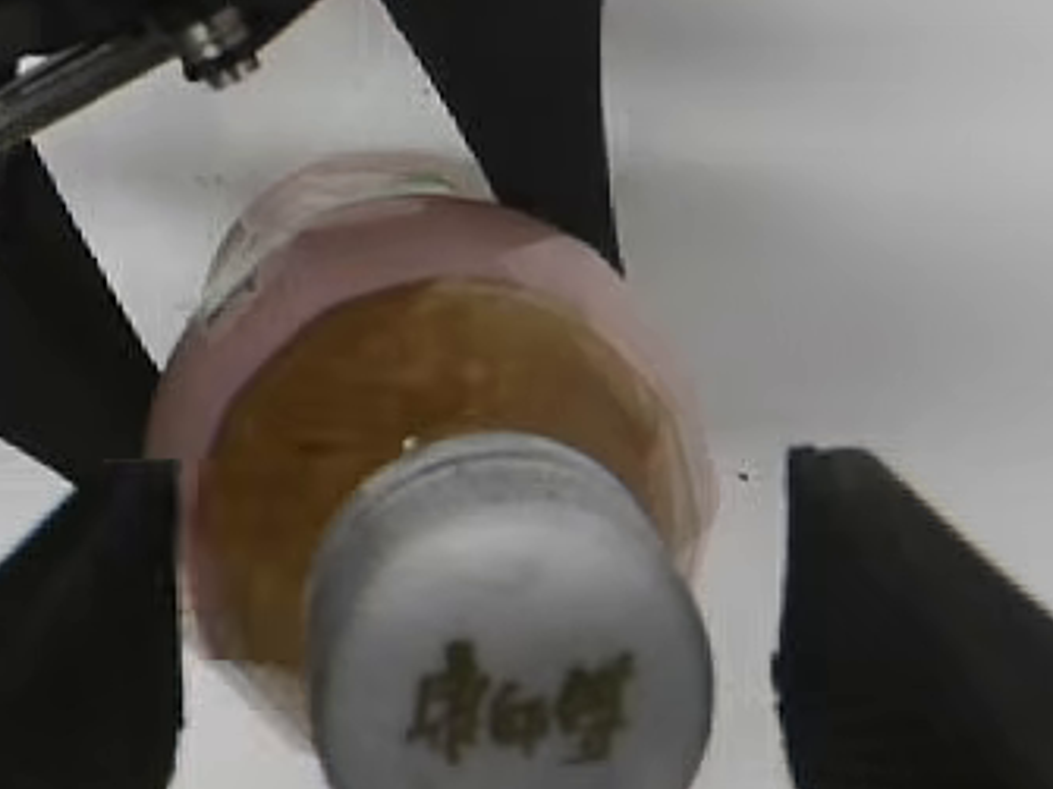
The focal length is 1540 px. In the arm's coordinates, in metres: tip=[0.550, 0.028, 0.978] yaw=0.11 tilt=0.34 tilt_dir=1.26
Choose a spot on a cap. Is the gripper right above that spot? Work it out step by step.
Cap: pixel (507, 661)
Going straight down, the gripper lands at: (492, 573)
Offset right in the picture ≈ 0.000 m
Offset up in the picture ≈ -0.005 m
Picture right, in the arm's axes = (cos(yaw), sin(yaw)) = (cos(0.11), sin(0.11)) = (0.994, 0.110)
Picture up, in the arm's axes = (-sin(yaw), cos(yaw)) = (-0.110, 0.994)
Move = offset right * picture right + offset up * picture up = 0.000 * (0.994, 0.110) + (-0.005) * (-0.110, 0.994) = (0.001, -0.005) m
Goal = tip + move = (0.550, 0.028) + (0.001, -0.005) = (0.551, 0.023) m
Length of the move = sqrt(0.001^2 + (-0.005)^2) = 0.005 m
Lined up (within 0.02 m)? 0.005 < 0.02, so yes
